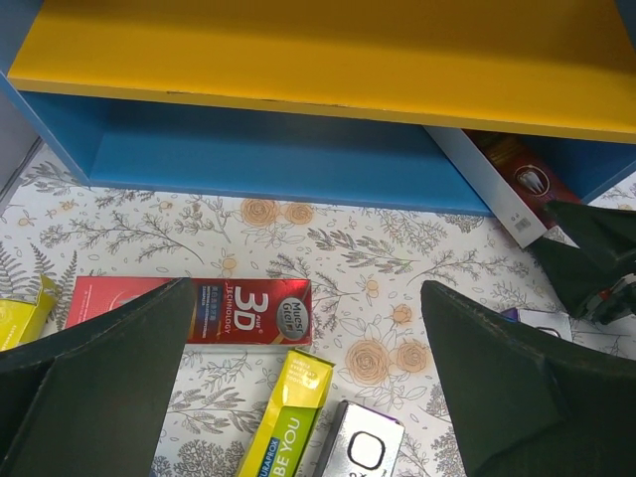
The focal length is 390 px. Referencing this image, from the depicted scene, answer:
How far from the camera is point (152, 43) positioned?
0.290 m

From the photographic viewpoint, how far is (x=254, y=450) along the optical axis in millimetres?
281

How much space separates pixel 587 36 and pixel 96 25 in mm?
402

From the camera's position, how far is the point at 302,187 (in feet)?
1.329

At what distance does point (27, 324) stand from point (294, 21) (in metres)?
0.321

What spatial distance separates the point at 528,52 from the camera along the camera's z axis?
0.317 meters

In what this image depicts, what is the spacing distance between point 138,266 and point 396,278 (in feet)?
0.807

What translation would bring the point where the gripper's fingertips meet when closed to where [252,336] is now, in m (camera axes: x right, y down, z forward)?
(-0.044, 0.057, 0.161)

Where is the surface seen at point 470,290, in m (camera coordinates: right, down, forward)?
(0.157, 0.047, 0.380)

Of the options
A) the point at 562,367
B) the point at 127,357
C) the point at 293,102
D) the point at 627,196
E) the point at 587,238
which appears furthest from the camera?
the point at 627,196

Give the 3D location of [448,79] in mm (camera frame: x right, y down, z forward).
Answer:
(106, -125, 297)

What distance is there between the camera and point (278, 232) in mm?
392

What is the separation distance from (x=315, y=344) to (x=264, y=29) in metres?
0.265

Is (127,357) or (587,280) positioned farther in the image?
(587,280)

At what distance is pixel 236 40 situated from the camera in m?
0.297

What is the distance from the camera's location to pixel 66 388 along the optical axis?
7.4 cm

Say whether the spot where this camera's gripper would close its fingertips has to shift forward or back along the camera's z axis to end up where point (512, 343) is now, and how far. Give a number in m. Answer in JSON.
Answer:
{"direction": "back", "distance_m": 0.063}

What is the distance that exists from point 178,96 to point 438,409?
32.7 cm

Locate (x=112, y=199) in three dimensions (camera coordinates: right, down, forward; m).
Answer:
(-0.201, -0.044, 0.394)

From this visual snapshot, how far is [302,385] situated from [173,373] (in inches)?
7.44

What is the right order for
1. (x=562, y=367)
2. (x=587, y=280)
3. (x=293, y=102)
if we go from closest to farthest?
(x=562, y=367) → (x=293, y=102) → (x=587, y=280)

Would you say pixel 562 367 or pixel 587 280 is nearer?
pixel 562 367

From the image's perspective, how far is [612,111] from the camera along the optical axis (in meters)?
0.297

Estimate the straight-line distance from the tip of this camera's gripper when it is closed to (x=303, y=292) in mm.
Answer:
179

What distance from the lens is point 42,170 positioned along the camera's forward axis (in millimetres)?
402

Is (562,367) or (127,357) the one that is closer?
(562,367)

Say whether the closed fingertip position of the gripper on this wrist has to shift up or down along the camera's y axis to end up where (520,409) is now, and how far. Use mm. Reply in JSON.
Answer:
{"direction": "down", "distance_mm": 17}
